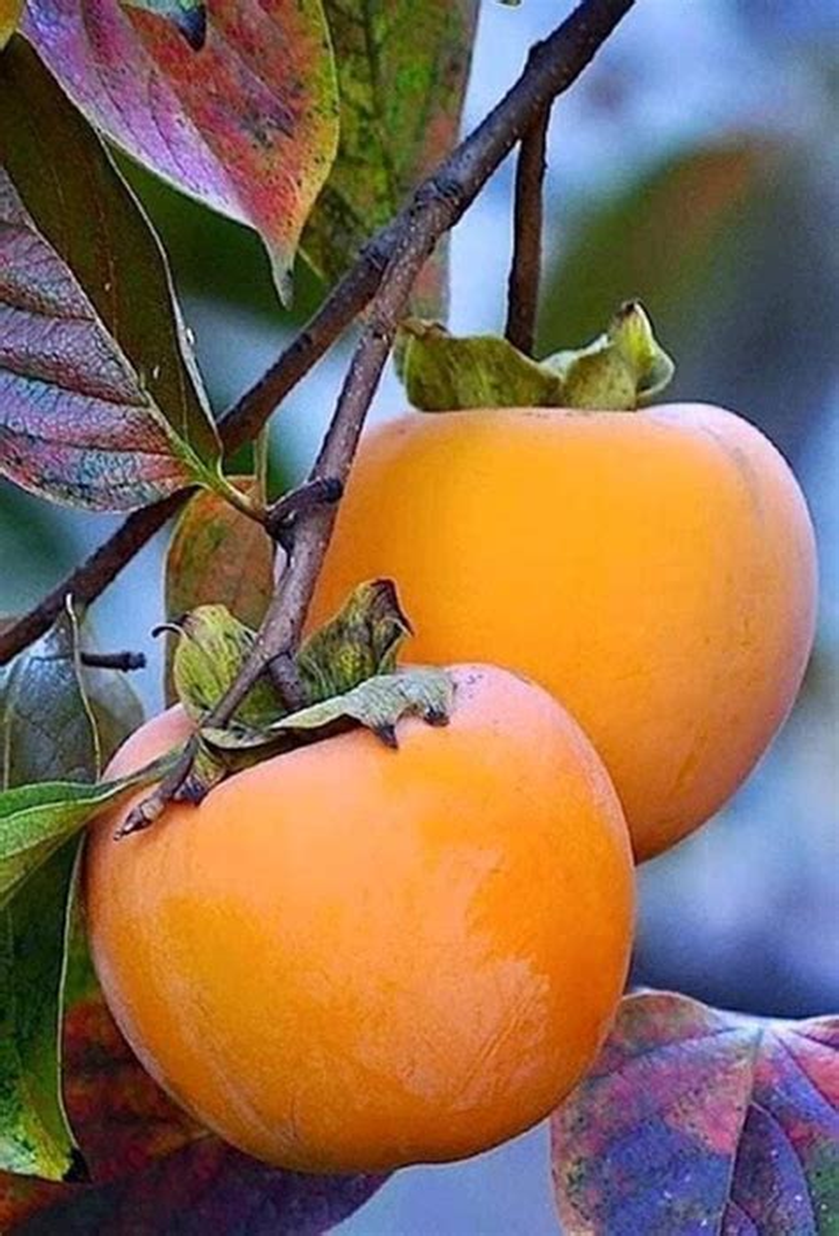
From the image, the width of the ripe orange fruit at 372,932 is estimated at 7.2 centimeters.
From the lens, the ripe orange fruit at 372,932 is about 39.7 centimeters away.
Looking through the camera, the green calyx at 323,675 is about 43.2 centimeters away.
